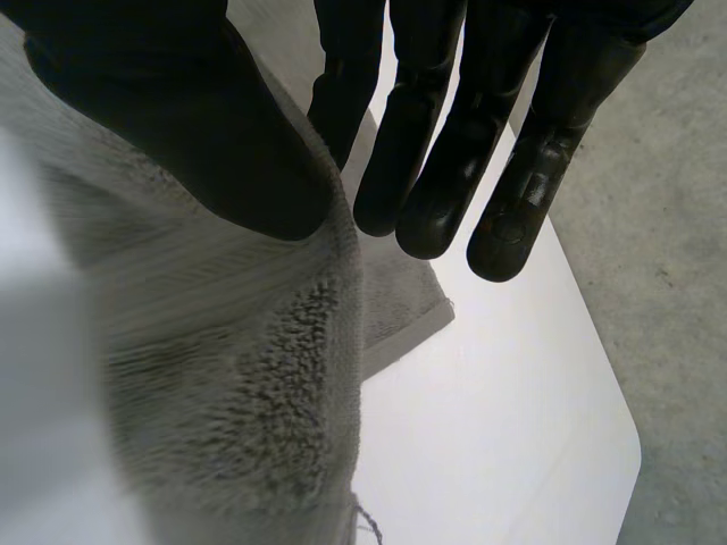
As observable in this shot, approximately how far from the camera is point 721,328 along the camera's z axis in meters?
0.561

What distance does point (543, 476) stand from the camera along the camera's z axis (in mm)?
422

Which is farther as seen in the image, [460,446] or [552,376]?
[552,376]

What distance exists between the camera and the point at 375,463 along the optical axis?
28.4cm

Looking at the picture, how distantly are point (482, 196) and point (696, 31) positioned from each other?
320 mm

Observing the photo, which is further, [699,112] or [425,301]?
[699,112]

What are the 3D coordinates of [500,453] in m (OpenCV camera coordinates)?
(0.121, 0.159, 0.382)

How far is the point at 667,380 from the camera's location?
0.611 metres

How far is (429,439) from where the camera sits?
0.326m

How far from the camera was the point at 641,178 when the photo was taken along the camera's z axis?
58.6cm

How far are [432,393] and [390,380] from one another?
1.82 inches

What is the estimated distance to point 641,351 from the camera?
62.5cm

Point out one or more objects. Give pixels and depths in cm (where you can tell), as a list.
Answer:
- grey terry towel (227, 374)
- white table (499, 432): 39.1 cm

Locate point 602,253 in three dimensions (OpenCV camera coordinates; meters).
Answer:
(0.346, -0.021, 0.633)

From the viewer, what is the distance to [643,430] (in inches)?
25.09

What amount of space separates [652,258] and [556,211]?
141 mm

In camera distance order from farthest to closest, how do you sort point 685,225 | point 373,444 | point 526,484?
point 685,225, point 526,484, point 373,444

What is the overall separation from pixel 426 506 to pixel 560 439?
0.235 m
